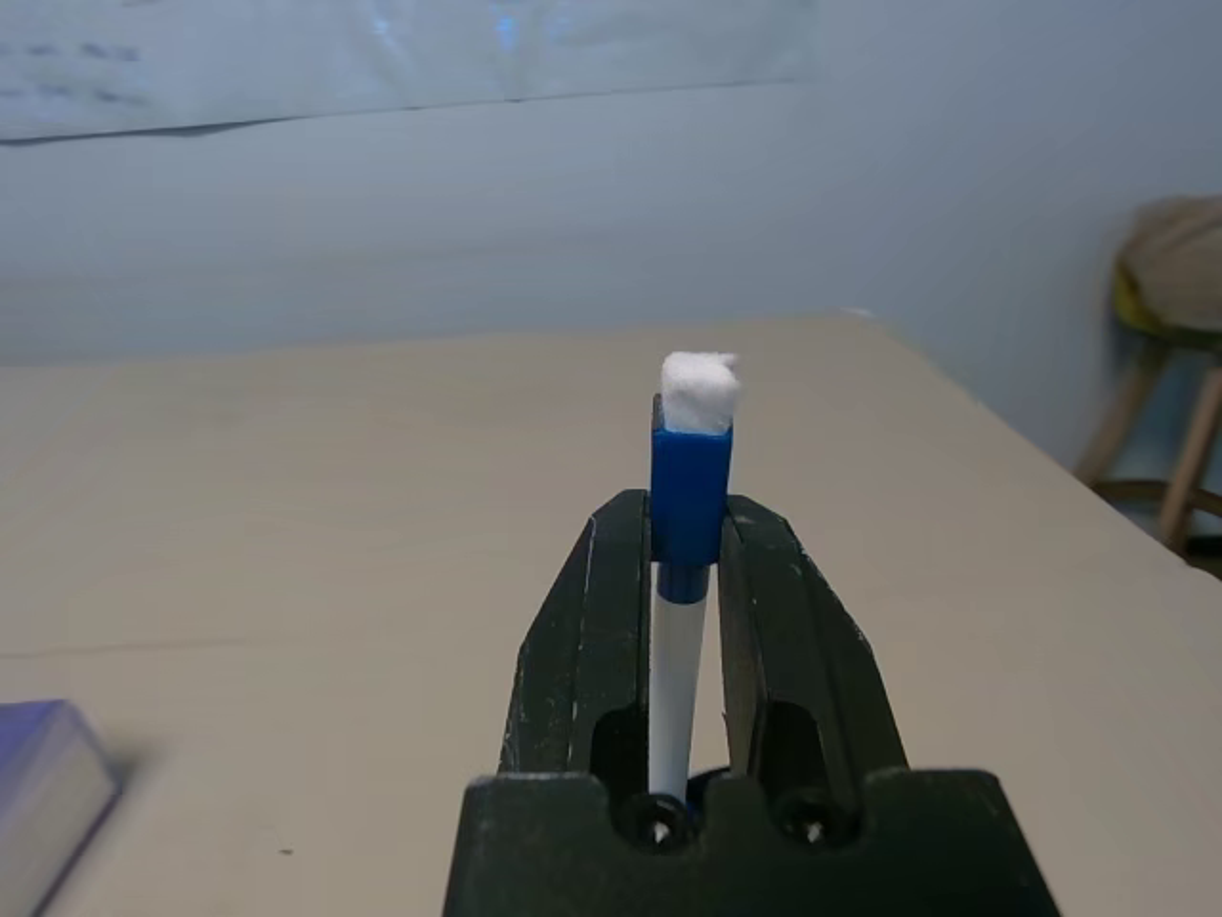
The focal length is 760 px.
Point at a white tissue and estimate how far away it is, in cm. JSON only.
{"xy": [701, 386], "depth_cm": 11.9}
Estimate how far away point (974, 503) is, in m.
0.546
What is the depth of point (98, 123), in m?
1.252
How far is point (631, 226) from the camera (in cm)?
133.7
